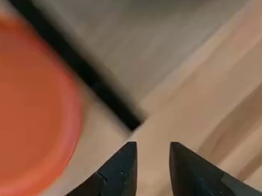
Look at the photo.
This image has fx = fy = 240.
camera range to the point at (x=70, y=165)	28.0 centimeters
3D dist the point at (x=104, y=98) to the point at (x=70, y=165)	8.9 centimeters
the point at (x=78, y=116) distance from the point at (x=38, y=73)	6.2 centimeters
camera-to-point at (x=140, y=24) distance	28.1 centimeters
